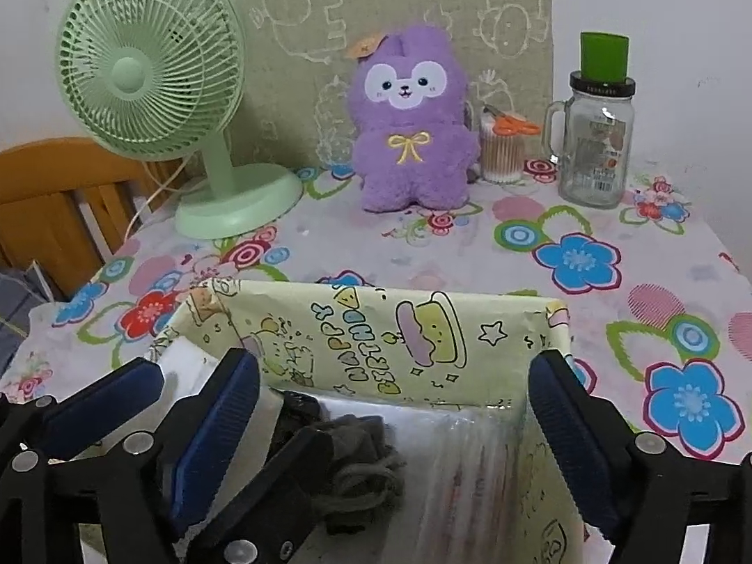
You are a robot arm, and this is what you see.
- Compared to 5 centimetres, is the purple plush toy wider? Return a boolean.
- true
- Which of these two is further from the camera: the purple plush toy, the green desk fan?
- the purple plush toy
